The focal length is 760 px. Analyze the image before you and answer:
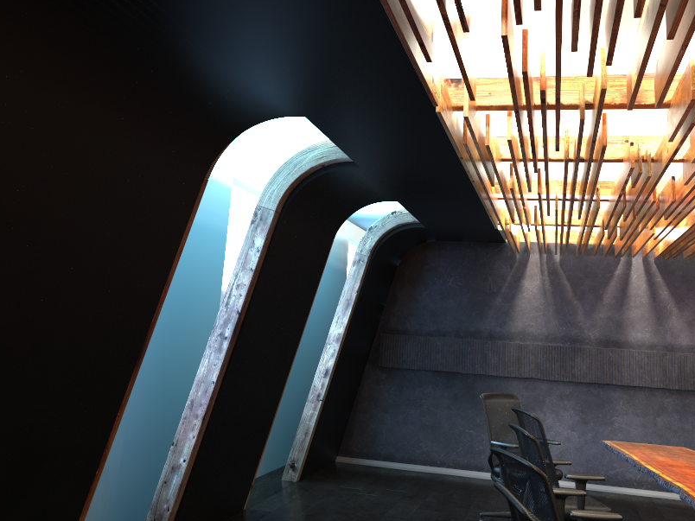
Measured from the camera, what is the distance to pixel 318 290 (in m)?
11.4

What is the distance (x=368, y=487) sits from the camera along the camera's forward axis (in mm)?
9228

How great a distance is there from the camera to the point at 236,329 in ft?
20.3

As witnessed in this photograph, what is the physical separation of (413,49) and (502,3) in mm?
454

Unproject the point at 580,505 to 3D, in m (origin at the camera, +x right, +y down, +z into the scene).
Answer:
(1.70, 1.77, 5.86)

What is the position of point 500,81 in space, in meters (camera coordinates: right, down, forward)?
(0.91, -1.06, 4.42)

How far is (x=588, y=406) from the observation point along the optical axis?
1011 cm

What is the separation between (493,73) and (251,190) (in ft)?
14.3

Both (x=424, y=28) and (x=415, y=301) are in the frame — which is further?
(x=415, y=301)

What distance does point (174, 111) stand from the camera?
4.14m

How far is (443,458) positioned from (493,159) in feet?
21.0

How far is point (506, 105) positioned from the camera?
4407 millimetres

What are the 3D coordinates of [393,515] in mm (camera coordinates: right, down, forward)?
(458, 2483, 7944)

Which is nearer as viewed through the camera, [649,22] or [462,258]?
[649,22]

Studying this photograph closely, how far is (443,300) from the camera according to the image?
35.2ft

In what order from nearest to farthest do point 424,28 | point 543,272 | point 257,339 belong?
point 424,28 → point 257,339 → point 543,272

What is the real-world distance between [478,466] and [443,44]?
7.04 m

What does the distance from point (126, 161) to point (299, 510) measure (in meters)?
4.93

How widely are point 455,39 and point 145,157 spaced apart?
1973 mm

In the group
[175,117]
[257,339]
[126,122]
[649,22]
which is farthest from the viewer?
[257,339]

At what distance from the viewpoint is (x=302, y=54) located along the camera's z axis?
11.9 ft

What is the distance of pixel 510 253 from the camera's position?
10.5m
